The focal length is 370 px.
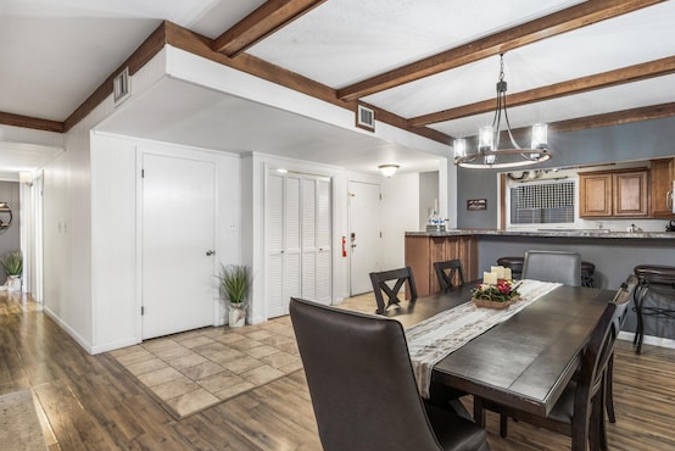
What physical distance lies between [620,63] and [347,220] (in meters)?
3.72

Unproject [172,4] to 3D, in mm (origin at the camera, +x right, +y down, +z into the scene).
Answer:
(-897, -1199, 2021)

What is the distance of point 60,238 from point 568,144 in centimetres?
617

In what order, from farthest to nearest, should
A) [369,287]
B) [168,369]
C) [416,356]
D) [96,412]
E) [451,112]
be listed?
1. [369,287]
2. [451,112]
3. [168,369]
4. [96,412]
5. [416,356]

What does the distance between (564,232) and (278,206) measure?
11.0ft

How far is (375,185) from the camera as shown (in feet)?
21.1

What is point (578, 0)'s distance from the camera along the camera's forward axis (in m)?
2.01

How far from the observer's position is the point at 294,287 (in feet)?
16.1

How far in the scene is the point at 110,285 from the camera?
3566mm

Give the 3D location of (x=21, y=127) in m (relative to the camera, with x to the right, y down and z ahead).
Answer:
(-3.40, -1.05, 3.97)

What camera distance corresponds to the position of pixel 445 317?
189cm

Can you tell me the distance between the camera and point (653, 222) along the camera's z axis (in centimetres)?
501

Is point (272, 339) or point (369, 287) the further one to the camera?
point (369, 287)

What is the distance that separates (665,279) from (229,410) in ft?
12.4

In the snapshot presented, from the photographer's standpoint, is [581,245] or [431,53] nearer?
[431,53]

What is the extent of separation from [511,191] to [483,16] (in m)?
3.76

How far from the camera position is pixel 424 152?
4571 millimetres

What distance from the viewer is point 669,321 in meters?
3.56

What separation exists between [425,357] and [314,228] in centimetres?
393

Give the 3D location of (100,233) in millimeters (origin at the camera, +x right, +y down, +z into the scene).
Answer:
(-2266, 79, 3502)

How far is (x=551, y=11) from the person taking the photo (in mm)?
2118

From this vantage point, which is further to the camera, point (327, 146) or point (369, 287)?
point (369, 287)

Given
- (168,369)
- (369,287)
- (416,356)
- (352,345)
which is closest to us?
(352,345)
